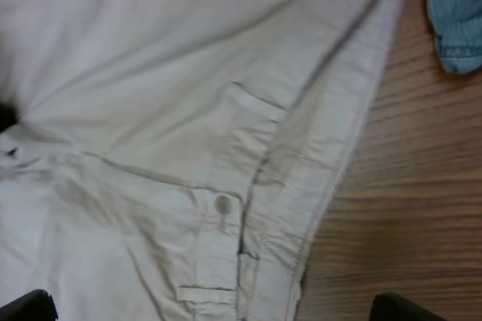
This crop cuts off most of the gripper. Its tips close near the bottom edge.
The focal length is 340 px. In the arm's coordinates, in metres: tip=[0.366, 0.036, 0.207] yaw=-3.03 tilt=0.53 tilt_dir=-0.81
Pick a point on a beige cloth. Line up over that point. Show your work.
Beige cloth: at (192, 100)
Where the gripper would land: (294, 222)
Error right in the picture ~ -0.100 m
Error up in the picture ~ 0.114 m
Picture right, in the arm's axes = (cos(yaw), sin(yaw)) = (cos(-3.03), sin(-3.03)) = (-0.994, -0.111)
Picture up, in the arm's axes = (-sin(yaw), cos(yaw)) = (0.111, -0.994)
Move = error right * picture right + error up * picture up = -0.100 * (-0.994, -0.111) + 0.114 * (0.111, -0.994) = (0.112, -0.102) m
Goal = tip + move = (0.366, 0.036) + (0.112, -0.102) = (0.478, -0.066) m
Length of the move = sqrt(0.112**2 + (-0.102)**2) = 0.151 m
Lined up before moving (within 0.02 m)? 0.151 >= 0.02, so no
